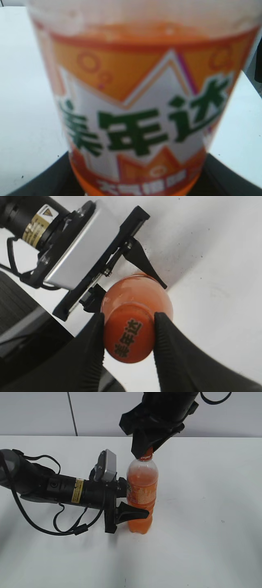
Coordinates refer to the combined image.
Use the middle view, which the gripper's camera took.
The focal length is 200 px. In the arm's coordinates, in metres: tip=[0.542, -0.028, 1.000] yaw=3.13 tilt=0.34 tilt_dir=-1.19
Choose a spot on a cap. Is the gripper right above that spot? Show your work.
Cap: at (129, 335)
Going straight down, the gripper lands at: (129, 328)
Offset right in the image ~ 0.001 m
Offset up in the image ~ 0.001 m
Image right, in the arm's axes = (cos(yaw), sin(yaw)) = (cos(3.13), sin(3.13)) = (-1.000, 0.012)
Image up, in the arm's axes = (-sin(yaw), cos(yaw)) = (-0.012, -1.000)
Move = offset right * image right + offset up * image up = 0.001 * (-1.000, 0.012) + 0.001 * (-0.012, -1.000) = (-0.001, -0.001) m
New position = tip + move = (0.542, -0.028) + (-0.001, -0.001) = (0.541, -0.029) m
Length of the move = sqrt((-0.001)**2 + (-0.001)**2) = 0.001 m
Lined up (within 0.02 m)? 0.001 < 0.02, so yes
